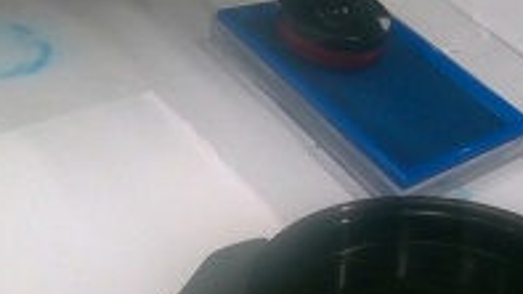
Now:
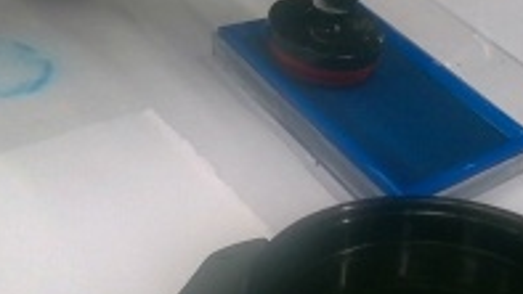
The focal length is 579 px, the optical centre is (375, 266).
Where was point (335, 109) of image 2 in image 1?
[336, 93]
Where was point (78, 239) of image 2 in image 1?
[82, 218]
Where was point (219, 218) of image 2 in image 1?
[221, 198]
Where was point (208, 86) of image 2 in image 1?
[208, 69]
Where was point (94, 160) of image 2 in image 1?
[96, 140]
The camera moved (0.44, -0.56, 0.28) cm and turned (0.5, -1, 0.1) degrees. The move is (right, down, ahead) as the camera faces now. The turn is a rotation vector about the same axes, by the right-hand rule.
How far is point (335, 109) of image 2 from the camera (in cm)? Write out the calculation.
Same point in image 1: (336, 93)
Lens distortion: small
Without the rotation = (336, 93) rotated by (-0.5, 1, -0.1) degrees = (346, 99)
Shift in x = 346 - 335 = 11 px
Pixels from centre = 346 - 375 = -29 px
Depth = (focal length * move right - pixels from centre * move ahead) / shift = (579 * 0.44 - (-29) * 0.28) / 11 = (254.76 - (-8.12)) / 11 = 262.88 / 11 = 23.9 cm
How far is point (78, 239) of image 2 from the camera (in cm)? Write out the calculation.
Same point in image 1: (82, 218)
Lens distortion: small
Without the rotation = (82, 218) rotated by (-0.5, 1, -0.1) degrees = (95, 224)
Shift in x = 95 - 78 = 17 px
Pixels from centre = 95 - 375 = -280 px
Depth = (focal length * move right - pixels from centre * move ahead) / shift = (579 * 0.44 - (-280) * 0.28) / 17 = (254.76 - (-78.4)) / 17 = 333.16 / 17 = 19.6 cm
